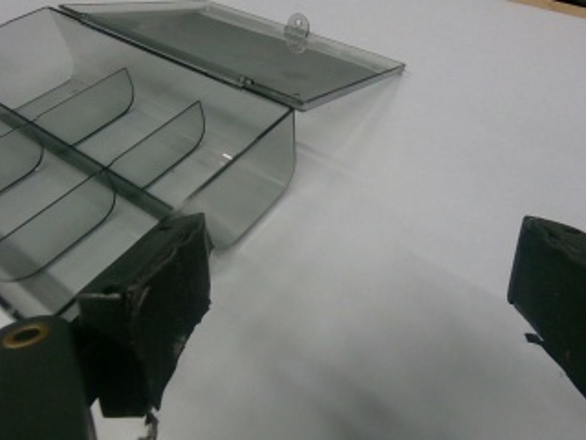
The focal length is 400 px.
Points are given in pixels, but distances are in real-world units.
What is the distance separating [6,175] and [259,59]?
0.168m

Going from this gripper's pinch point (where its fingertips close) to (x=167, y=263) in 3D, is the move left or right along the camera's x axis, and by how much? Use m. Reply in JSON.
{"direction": "left", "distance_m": 0.039}

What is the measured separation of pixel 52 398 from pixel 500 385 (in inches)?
5.67

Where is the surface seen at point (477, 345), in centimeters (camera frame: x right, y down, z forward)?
(7.2, 4.9, 15.0)

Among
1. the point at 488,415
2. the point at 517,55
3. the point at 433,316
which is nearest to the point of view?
the point at 488,415

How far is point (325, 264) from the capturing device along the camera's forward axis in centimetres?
17.7

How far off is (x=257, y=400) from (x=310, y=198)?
3.82 inches

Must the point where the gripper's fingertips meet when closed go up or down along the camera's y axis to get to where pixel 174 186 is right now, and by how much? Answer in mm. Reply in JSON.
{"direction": "up", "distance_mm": 24}

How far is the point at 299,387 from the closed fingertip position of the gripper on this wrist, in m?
0.066

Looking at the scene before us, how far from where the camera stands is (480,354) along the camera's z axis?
0.148 m

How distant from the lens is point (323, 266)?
0.578 feet

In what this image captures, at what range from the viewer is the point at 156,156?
224 mm

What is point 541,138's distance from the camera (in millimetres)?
221

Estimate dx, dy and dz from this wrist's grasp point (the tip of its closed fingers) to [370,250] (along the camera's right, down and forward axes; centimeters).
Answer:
(1.9, 0.7, 6.9)

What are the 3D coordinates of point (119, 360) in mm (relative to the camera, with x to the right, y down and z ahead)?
(-28, 23, 66)

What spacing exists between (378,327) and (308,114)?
0.140 metres

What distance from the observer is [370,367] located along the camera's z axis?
0.148 metres

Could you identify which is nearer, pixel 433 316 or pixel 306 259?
pixel 433 316

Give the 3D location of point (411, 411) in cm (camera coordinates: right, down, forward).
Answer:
(4.2, 6.8, 13.8)

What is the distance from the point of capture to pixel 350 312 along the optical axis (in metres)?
0.162

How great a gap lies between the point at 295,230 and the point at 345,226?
0.024 m

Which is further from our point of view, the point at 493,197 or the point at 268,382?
the point at 493,197

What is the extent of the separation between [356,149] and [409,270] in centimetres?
8.1

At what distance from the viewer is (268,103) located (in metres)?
0.179

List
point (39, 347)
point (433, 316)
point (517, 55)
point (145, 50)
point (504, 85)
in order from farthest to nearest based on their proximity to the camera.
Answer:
point (517, 55) > point (504, 85) > point (145, 50) > point (433, 316) > point (39, 347)

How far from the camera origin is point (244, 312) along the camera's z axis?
0.165 metres

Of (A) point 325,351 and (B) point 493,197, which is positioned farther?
(B) point 493,197
